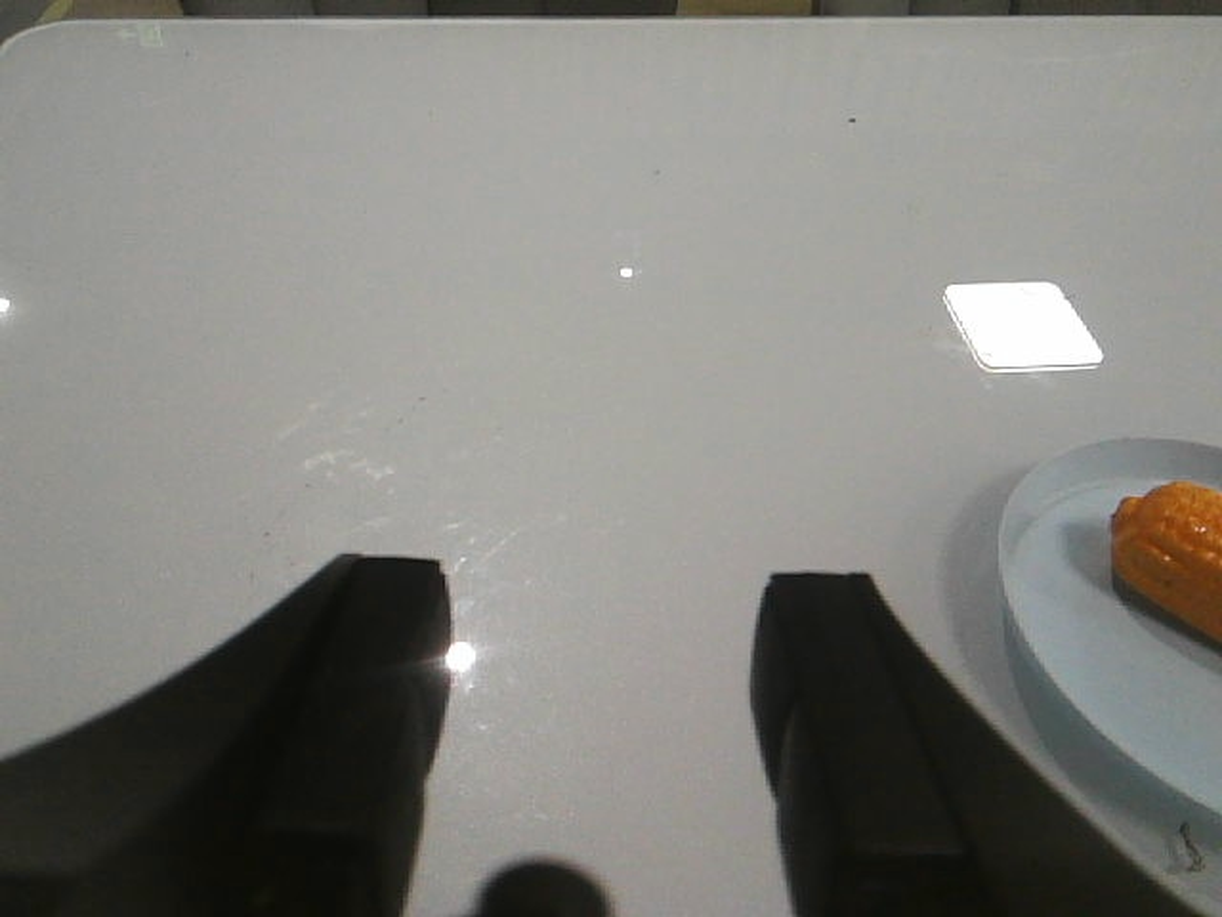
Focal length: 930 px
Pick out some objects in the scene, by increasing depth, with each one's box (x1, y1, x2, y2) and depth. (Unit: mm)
1. light blue plate: [999, 439, 1222, 812], 357 mm
2. orange corn toy: [1111, 481, 1222, 642], 363 mm
3. white square: [945, 281, 1104, 373], 517 mm

